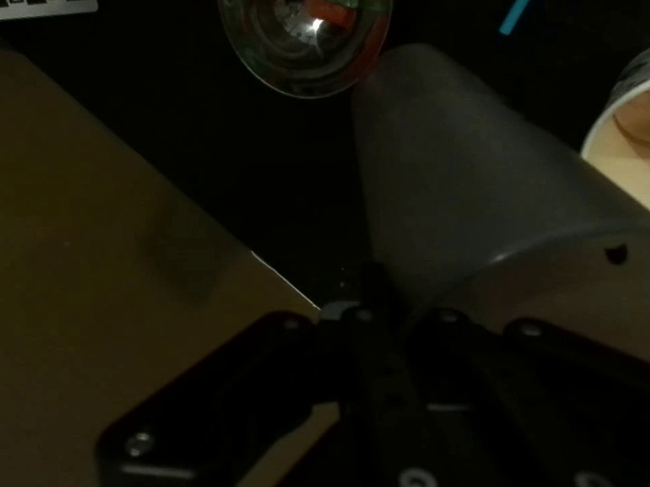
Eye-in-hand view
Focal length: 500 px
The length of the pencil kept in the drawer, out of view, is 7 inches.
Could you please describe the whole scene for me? This is a dim, close-up view from a wrist or gripper camera, with dark gripper parts along the bottom. A grey cup-shaped object lies on its side beside the gripper, with a clear, shiny round container above it and part of a pale, open container at the right edge. A brownish flat surface fills the left side, and the background is mostly black.
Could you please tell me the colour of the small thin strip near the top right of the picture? The small strip is blue.
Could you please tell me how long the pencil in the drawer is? The pencil in the drawer is 7 inches long.
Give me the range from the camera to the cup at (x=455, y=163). 6.2 in
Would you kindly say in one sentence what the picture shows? The picture shows a dark gripper next to a grey cup-like object lying on its side, with a clear round container nearby on a black surface.
